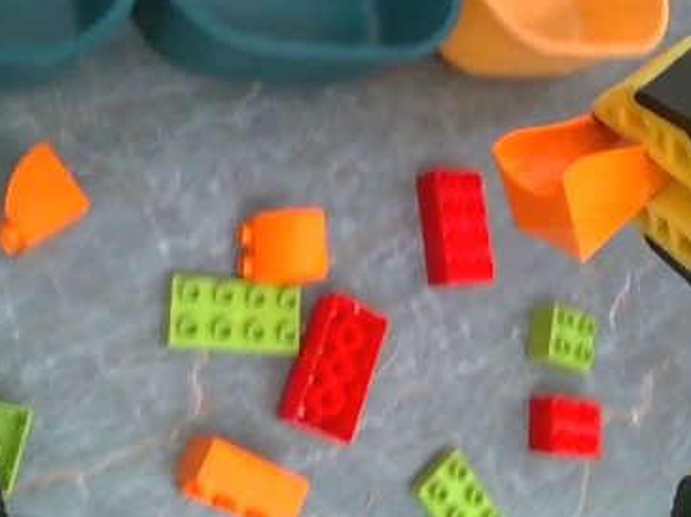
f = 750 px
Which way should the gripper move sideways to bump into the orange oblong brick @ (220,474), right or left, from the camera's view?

left

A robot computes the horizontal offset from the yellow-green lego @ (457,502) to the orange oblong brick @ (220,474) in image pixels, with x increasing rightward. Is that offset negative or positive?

negative

